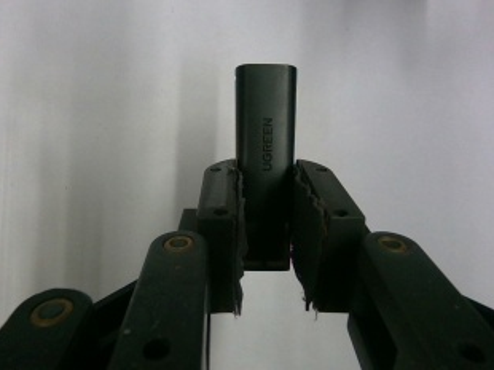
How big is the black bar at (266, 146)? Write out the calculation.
Actual size ≈ 5.2 cm
Edges: (266, 64), (266, 268)
Size in the image = 268 - 64 = 204 px
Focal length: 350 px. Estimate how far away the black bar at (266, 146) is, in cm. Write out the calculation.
Distance from the camera = focal length * actual size / size in the image = 350 * 5.2 / 204 = 8.9 cm
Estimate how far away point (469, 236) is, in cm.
17.7
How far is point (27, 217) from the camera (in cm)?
16.7
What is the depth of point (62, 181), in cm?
16.9
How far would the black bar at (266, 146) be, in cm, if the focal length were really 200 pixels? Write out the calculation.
Distance from the camera = focal length * actual size / size in the image = 200 * 5.2 / 204 = 5.1 cm
